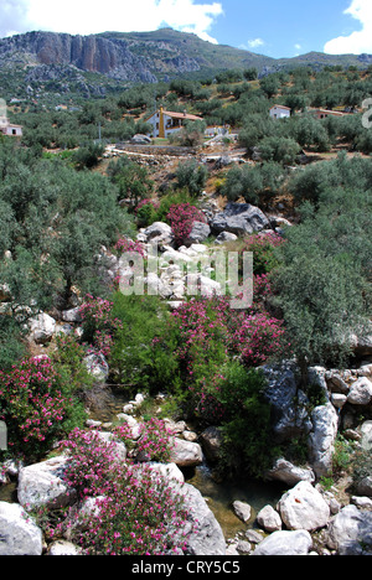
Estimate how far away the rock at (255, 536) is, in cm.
595.7
